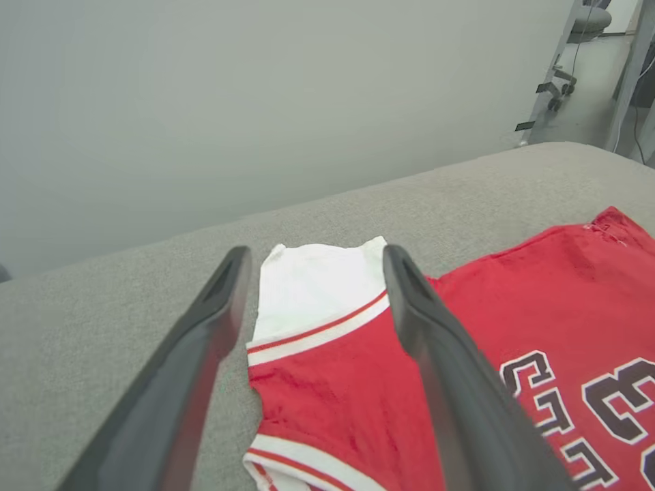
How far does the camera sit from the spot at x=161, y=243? 364 mm from the camera.
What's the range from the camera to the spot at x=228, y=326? I'd estimate 81 mm.
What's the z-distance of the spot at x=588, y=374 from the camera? Close to 251 mm.
